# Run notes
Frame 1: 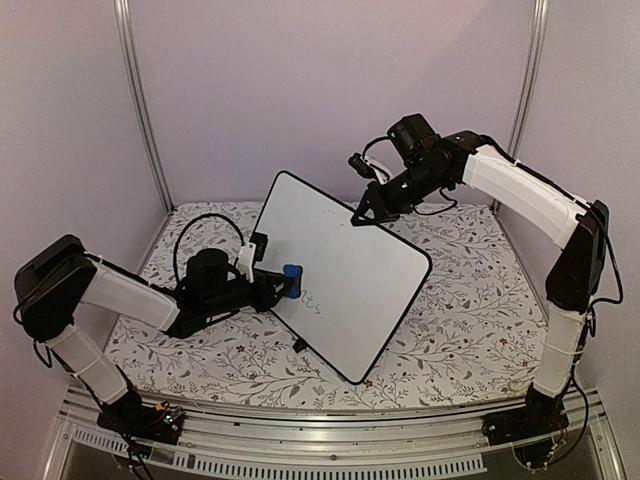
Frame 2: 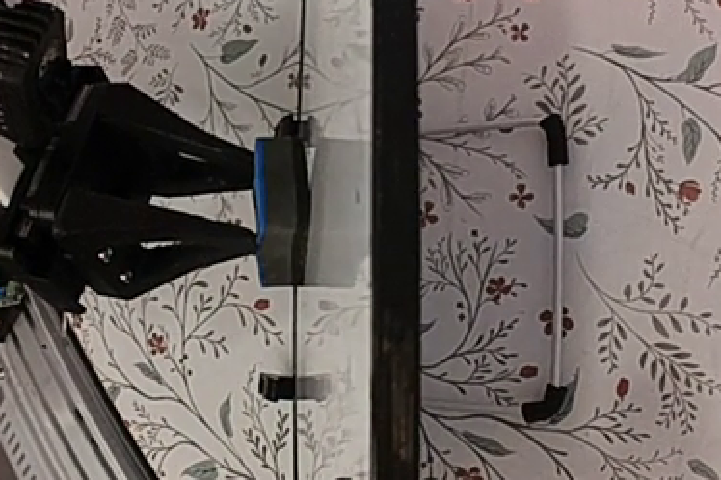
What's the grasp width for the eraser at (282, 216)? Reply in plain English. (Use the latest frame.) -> Around 2.0 centimetres, I'd say.
